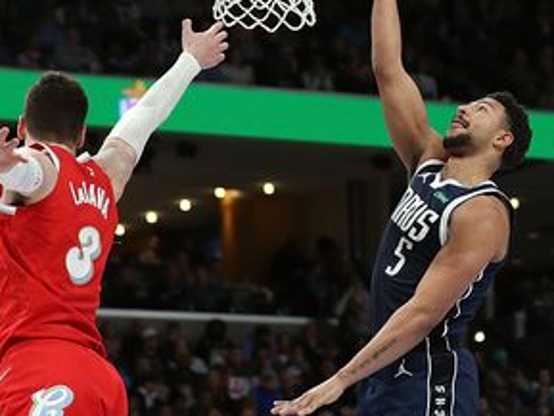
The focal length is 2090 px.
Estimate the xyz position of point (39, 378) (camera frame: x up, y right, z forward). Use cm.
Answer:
(-53, -74, 656)

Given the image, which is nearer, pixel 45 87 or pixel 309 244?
pixel 45 87

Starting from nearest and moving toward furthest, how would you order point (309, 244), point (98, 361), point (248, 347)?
point (98, 361), point (248, 347), point (309, 244)

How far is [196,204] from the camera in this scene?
3308cm

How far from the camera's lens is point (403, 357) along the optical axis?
6.90 meters

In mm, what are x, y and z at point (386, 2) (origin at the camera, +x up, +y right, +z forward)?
(742, 396, 7575)

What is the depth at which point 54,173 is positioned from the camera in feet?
21.9

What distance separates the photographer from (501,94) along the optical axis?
7517mm

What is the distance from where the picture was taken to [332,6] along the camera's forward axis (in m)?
28.3

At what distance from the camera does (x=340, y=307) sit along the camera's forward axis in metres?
26.5

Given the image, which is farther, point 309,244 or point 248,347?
point 309,244

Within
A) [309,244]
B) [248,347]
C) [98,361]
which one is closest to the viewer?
[98,361]

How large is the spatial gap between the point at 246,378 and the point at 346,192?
8197mm

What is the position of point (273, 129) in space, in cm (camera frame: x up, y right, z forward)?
(97, -4, 2587)

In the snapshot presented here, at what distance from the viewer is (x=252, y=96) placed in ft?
84.9

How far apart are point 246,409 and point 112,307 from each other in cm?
442

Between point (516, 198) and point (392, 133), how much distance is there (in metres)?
26.3

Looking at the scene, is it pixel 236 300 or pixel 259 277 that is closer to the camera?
pixel 236 300

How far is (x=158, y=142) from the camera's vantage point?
28.4 meters

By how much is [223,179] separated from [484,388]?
24.4 feet

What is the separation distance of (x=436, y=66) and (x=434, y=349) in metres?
22.0

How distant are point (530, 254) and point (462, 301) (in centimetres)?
3093

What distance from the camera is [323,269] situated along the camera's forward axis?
27.9m
